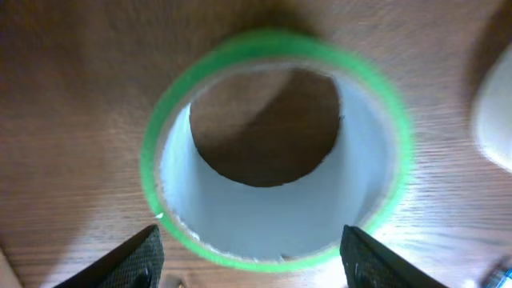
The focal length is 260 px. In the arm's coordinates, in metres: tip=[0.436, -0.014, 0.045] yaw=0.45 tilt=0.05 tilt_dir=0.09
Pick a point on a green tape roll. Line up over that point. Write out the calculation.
Green tape roll: pixel (241, 50)
Where the gripper would land: (249, 165)
Gap right in the image ≈ -0.003 m
Gap up in the image ≈ 0.065 m
Image right, in the arm's axes = (cos(yaw), sin(yaw)) = (cos(0.45), sin(0.45)) = (0.900, 0.435)
Image up, in the arm's axes = (-sin(yaw), cos(yaw)) = (-0.435, 0.900)
Move = gap right × image right + gap up × image up = -0.003 × (0.900, 0.435) + 0.065 × (-0.435, 0.900) = (-0.031, 0.057) m
New position = tip + move = (0.436, -0.014) + (-0.031, 0.057) = (0.405, 0.043) m
Distance to move = √((-0.031)² + 0.057²) = 0.065 m
Already lined up (within 0.02 m)? 0.065 ≥ 0.02, so no
